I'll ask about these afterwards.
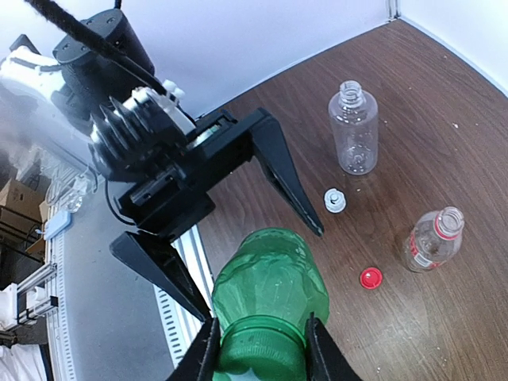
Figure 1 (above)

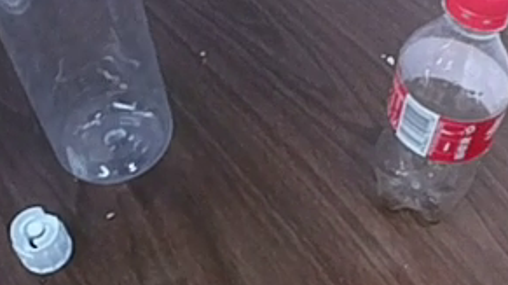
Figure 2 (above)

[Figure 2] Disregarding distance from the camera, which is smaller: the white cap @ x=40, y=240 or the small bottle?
The white cap
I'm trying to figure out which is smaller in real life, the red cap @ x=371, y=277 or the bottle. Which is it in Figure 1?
The red cap
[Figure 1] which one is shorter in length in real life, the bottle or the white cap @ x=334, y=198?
The white cap
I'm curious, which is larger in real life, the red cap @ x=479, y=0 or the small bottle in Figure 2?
The small bottle
